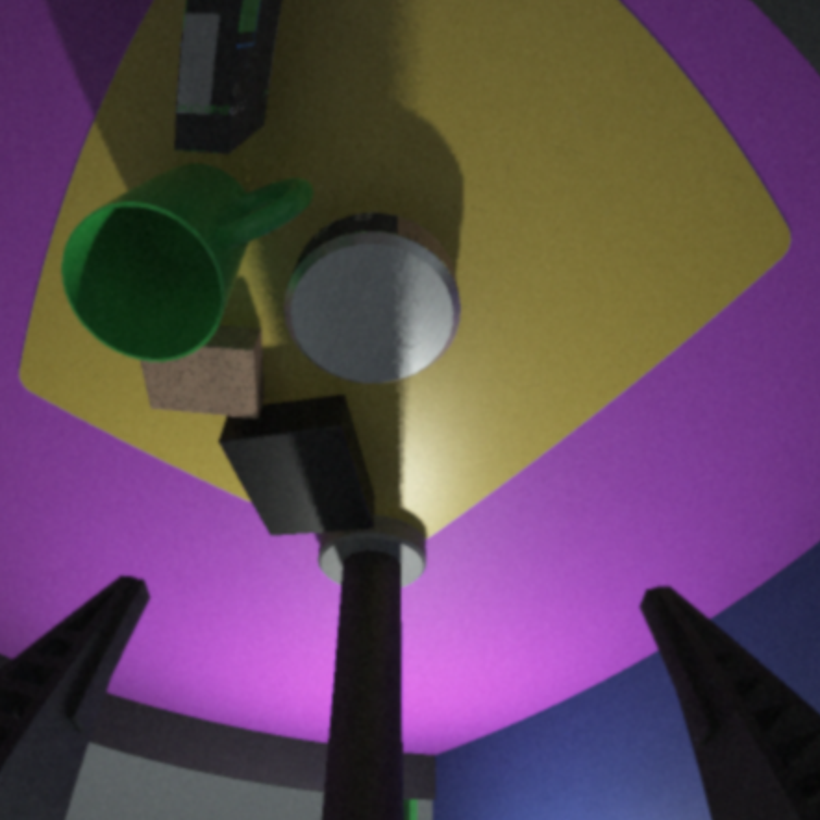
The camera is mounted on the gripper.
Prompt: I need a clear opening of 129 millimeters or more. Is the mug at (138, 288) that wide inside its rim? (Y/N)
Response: N

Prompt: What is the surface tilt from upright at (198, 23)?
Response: ~90°

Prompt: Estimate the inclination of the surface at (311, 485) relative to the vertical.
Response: ~90°

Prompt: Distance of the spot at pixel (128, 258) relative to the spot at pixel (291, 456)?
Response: ~150 millimeters

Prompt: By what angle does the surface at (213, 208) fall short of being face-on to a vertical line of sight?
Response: ~85°

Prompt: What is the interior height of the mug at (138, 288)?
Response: ~73 millimeters

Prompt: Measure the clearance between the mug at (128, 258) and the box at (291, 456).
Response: ~94 millimeters

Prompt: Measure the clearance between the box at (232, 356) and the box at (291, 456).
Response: ~6 millimeters

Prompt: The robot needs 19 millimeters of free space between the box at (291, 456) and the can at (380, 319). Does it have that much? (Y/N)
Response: Y

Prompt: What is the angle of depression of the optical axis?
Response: ~49°

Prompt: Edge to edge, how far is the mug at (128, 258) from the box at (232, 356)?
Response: ~33 millimeters

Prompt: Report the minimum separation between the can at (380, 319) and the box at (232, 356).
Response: ~27 millimeters

